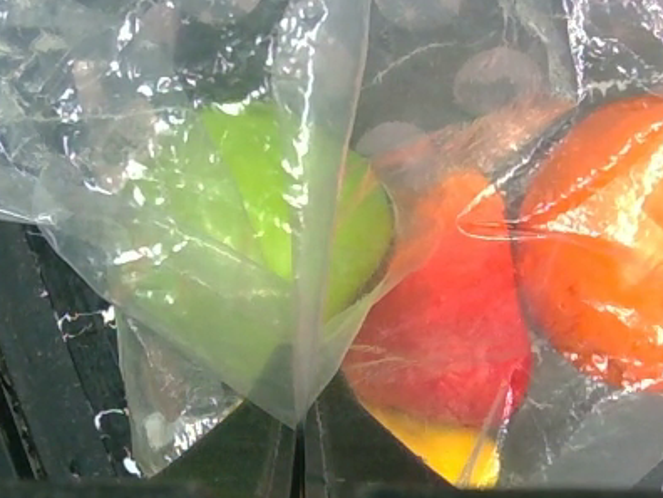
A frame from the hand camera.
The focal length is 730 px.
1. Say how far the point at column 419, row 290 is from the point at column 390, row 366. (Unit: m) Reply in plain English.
Taking depth into account, the point at column 419, row 290 and the point at column 390, row 366 are 0.023 m apart.
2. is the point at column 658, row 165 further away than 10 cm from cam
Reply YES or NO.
YES.
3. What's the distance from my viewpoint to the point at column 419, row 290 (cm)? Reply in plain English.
The point at column 419, row 290 sits 21.0 cm from the camera.
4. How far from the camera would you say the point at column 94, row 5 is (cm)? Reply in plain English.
The range from the camera to the point at column 94, row 5 is 23.8 cm.
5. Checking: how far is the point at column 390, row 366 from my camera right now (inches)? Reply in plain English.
The estimated depth of the point at column 390, row 366 from the camera is 8.0 in.
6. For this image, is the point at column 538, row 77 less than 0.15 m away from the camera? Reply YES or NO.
NO.
